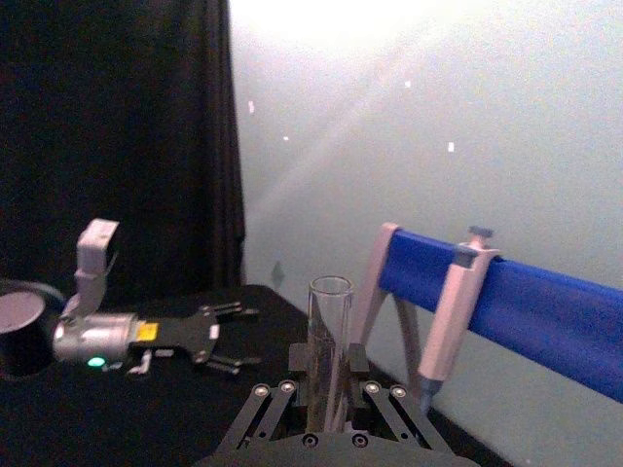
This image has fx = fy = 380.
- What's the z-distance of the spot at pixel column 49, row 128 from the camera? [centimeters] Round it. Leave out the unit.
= 84
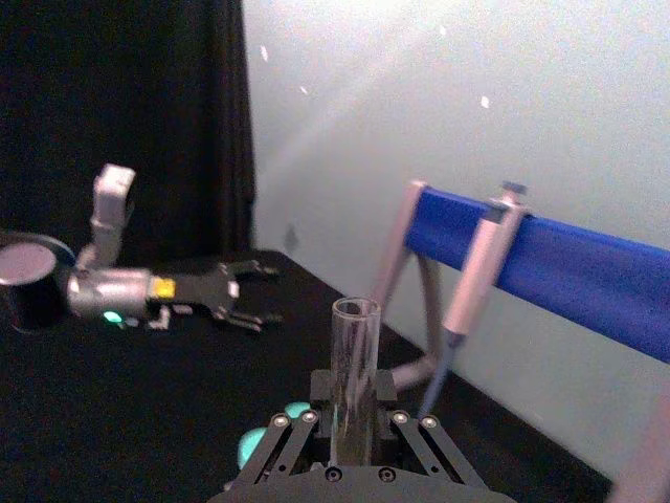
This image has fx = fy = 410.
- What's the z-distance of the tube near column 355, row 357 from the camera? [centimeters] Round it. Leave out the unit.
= 14
